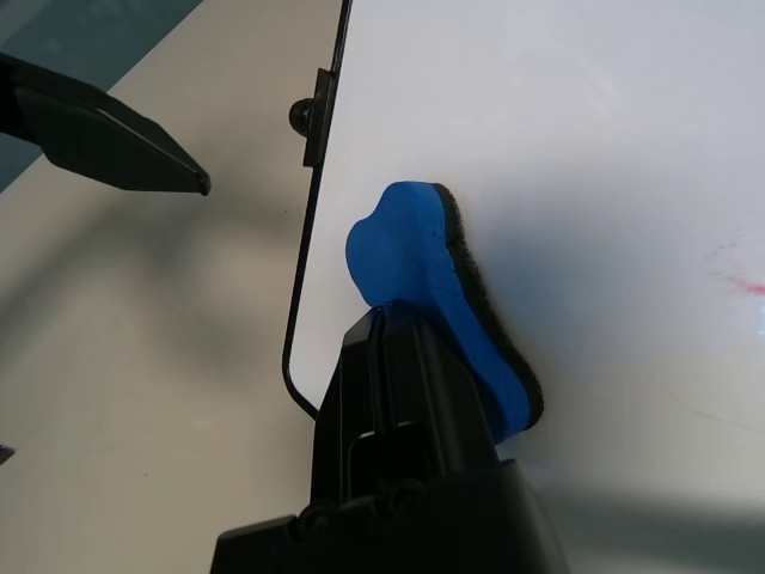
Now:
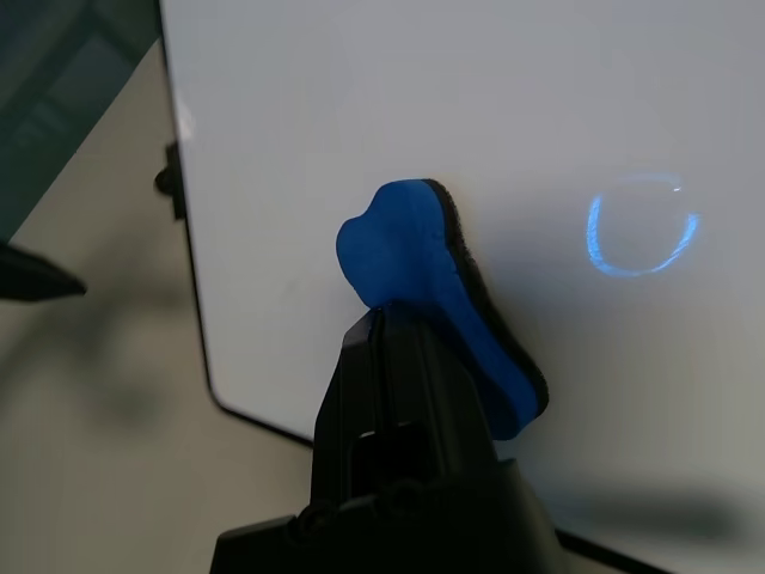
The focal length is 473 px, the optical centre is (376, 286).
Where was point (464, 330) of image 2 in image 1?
moved
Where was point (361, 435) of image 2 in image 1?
on the gripper
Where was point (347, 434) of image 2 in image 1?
on the gripper
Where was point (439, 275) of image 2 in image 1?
moved
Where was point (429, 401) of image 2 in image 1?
on the gripper
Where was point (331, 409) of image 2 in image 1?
on the gripper
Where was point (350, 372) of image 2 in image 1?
on the gripper
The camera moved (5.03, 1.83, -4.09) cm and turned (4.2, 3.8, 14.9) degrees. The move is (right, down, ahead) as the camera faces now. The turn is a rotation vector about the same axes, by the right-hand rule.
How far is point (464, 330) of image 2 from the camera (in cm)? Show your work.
In image 1: it moved, so can't triangulate
Depth by eye: about 11.3 cm
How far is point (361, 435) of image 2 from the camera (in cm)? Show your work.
In image 1: it moves with the camera, so can't triangulate
Depth by eye: about 7.9 cm
